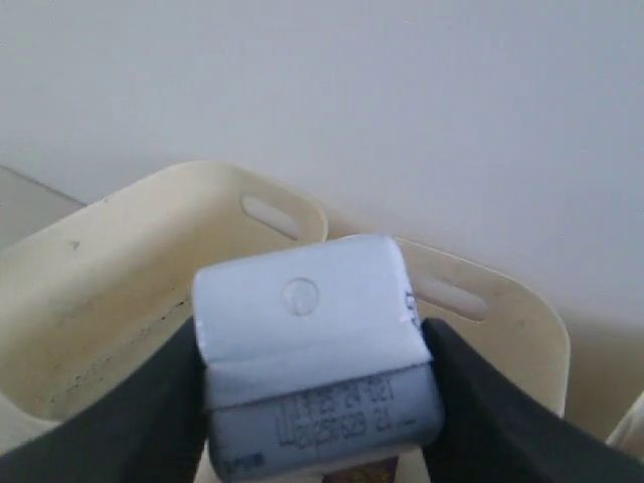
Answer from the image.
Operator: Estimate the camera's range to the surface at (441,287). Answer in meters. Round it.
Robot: 0.39 m
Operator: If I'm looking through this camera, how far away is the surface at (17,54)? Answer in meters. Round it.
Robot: 0.57 m
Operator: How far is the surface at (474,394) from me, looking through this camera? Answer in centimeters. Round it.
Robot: 8 cm
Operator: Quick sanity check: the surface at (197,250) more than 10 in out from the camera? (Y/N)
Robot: Y
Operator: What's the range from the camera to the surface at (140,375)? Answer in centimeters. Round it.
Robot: 9 cm
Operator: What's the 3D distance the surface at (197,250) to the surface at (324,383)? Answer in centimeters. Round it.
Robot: 43 cm
